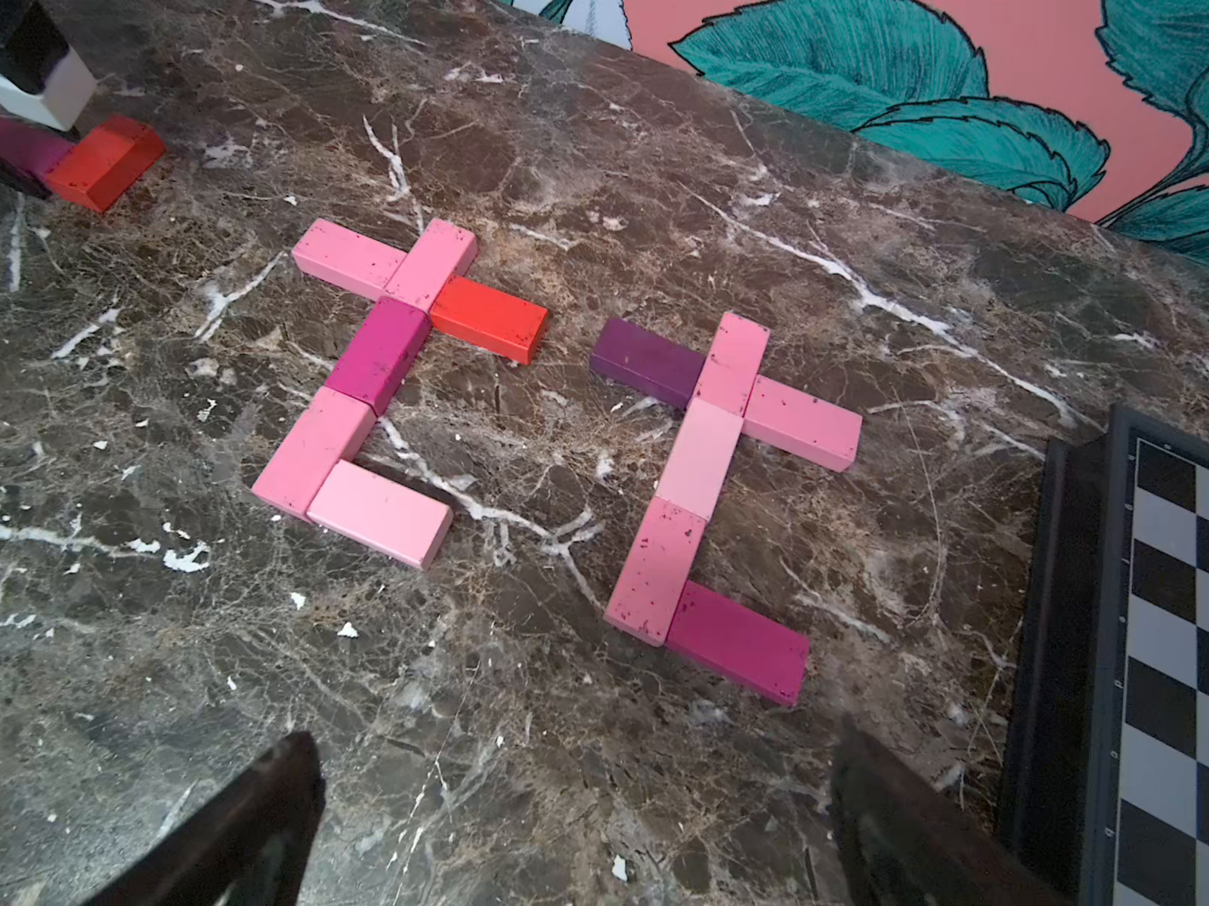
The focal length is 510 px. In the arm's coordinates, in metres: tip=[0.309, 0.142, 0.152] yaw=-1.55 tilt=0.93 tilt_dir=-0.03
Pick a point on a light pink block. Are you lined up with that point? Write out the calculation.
Light pink block: pixel (798, 423)
Where the gripper would land if it went straight down: (554, 745)
Offset right in the picture ≈ 0.127 m
Offset up in the picture ≈ 0.144 m
Picture right, in the arm's axes = (cos(yaw), sin(yaw)) = (cos(-1.55), sin(-1.55)) = (0.021, -1.000)
Picture up, in the arm's axes = (-sin(yaw), cos(yaw)) = (1.000, 0.021)
Move = offset right × picture right + offset up × picture up = 0.127 × (0.021, -1.000) + 0.144 × (1.000, 0.021) = (0.147, -0.124) m
Goal = tip + move = (0.309, 0.142) + (0.147, -0.124) = (0.456, 0.018) m
Length of the move = √(0.147² + (-0.124)²) = 0.192 m
Lined up (within 0.02 m)? 0.192 ≥ 0.02, so no
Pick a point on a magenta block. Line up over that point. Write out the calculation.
Magenta block: pixel (737, 643)
Where the gripper would land if it went straight down: (554, 745)
Offset right in the picture ≈ 0.081 m
Offset up in the picture ≈ 0.038 m
Picture right, in the arm's axes = (cos(yaw), sin(yaw)) = (cos(-1.55), sin(-1.55)) = (0.021, -1.000)
Picture up, in the arm's axes = (-sin(yaw), cos(yaw)) = (1.000, 0.021)
Move = offset right × picture right + offset up × picture up = 0.081 × (0.021, -1.000) + 0.038 × (1.000, 0.021) = (0.040, -0.080) m
Goal = tip + move = (0.309, 0.142) + (0.040, -0.080) = (0.349, 0.062) m
Length of the move = √(0.040² + (-0.080)²) = 0.089 m
Already lined up (within 0.02 m)? 0.089 ≥ 0.02, so no
